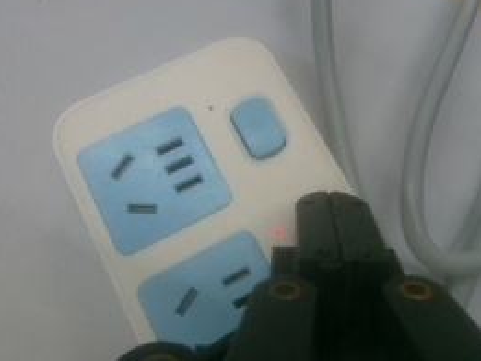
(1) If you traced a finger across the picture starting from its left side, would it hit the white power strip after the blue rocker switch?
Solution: no
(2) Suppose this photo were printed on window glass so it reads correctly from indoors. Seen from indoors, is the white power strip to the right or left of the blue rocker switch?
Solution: left
